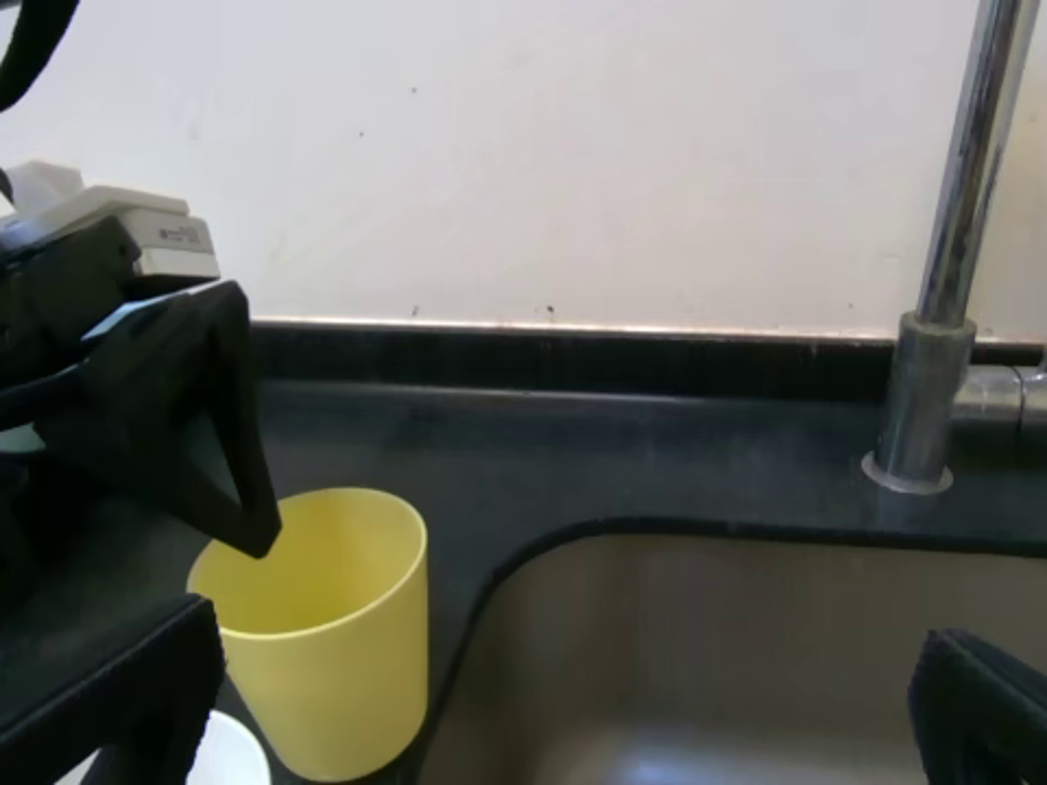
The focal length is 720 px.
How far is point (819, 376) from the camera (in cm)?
49.3
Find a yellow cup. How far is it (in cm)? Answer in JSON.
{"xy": [319, 602], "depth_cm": 28.2}
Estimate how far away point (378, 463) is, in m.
0.446
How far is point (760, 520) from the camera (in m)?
0.390
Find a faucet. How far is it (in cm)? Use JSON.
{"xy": [941, 393], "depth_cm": 38.2}
